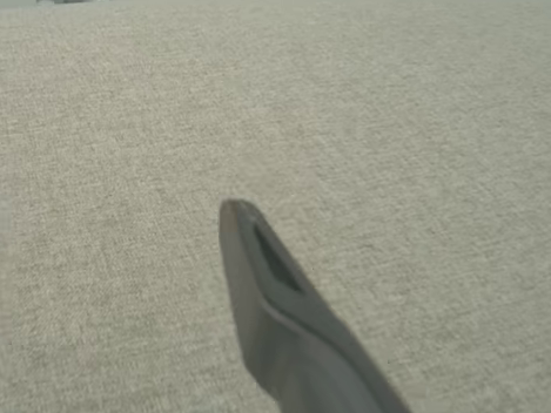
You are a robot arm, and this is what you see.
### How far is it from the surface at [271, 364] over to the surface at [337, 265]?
It's about 4.5 inches.

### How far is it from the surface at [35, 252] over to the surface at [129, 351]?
It's about 1.8 inches.

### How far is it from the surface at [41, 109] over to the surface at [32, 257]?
It's about 3.4 inches.

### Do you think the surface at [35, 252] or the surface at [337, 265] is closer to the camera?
The surface at [35, 252], it seems.

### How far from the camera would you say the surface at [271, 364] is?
Estimated at 3.4 inches.

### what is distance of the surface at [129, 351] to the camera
It's 6.1 inches away.

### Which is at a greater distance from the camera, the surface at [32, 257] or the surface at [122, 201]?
The surface at [122, 201] is deeper.

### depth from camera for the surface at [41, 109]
Estimated at 9.0 inches.

